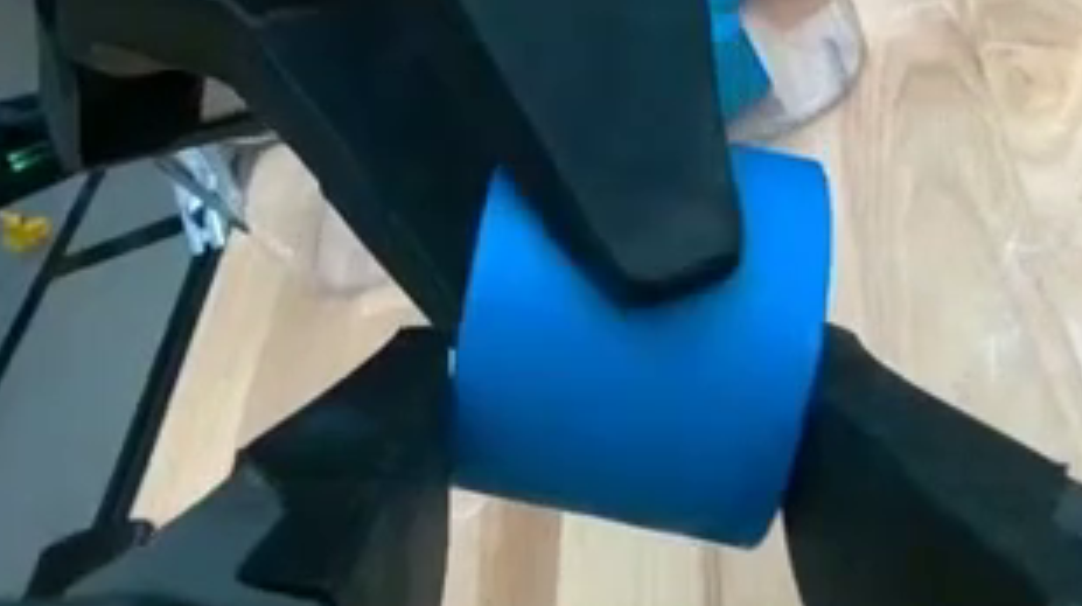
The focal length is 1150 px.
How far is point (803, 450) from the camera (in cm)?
9.4
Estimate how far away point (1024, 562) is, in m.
0.064
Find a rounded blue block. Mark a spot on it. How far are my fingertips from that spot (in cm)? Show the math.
Where the fingertips would meet: pixel (634, 370), depth ≈ 10.9 cm
Rounded blue block: pixel (628, 408), depth ≈ 9.5 cm
Forward = object depth − fingertip depth = 9.5 − 10.9 = -1.4 cm
Right of the fingertips ≈ -0.2 cm
Down from the fingertips ≈ 0.1 cm
Distance = √(forward² + right² + down²) = √((-1.4)² + (-0.2)² + 0.1²) = 1.4 cm
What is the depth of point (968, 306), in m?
0.299
